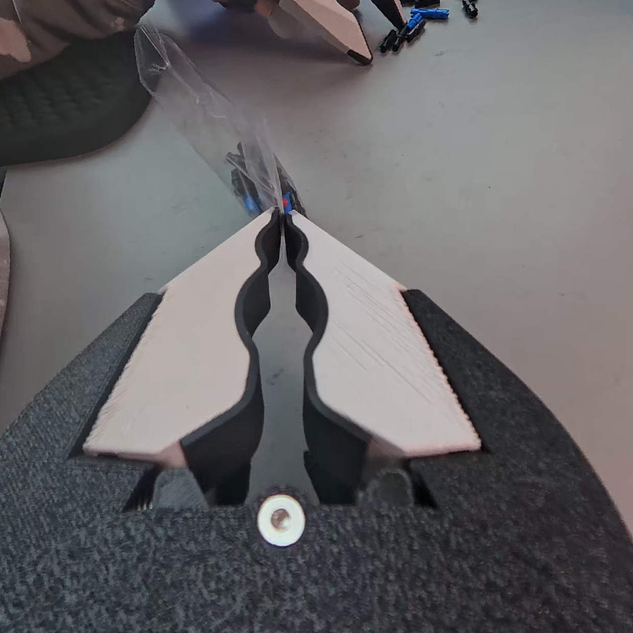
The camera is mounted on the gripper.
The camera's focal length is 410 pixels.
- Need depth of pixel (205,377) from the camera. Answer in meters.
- approximately 0.076 m
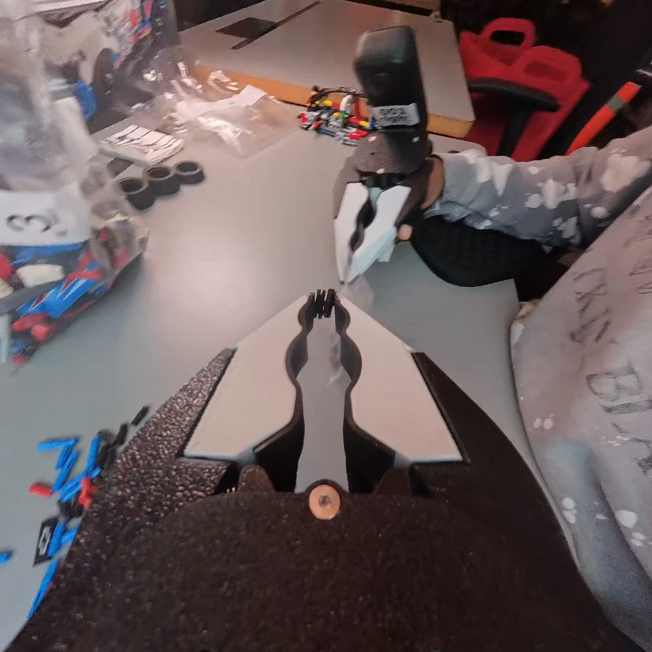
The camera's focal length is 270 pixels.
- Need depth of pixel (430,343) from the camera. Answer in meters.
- approximately 0.292 m
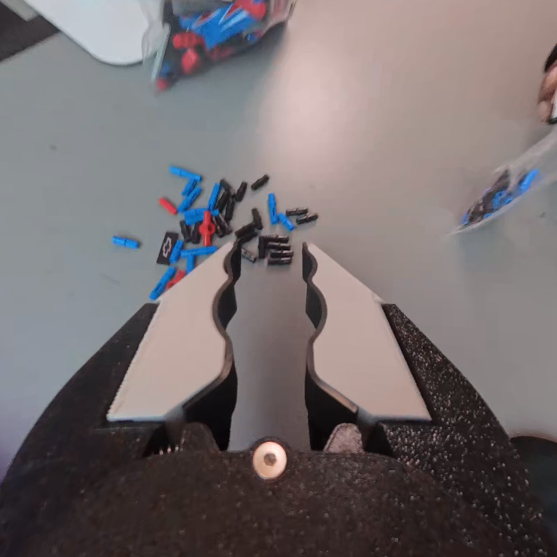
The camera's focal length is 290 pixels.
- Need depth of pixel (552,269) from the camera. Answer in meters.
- approximately 0.222 m
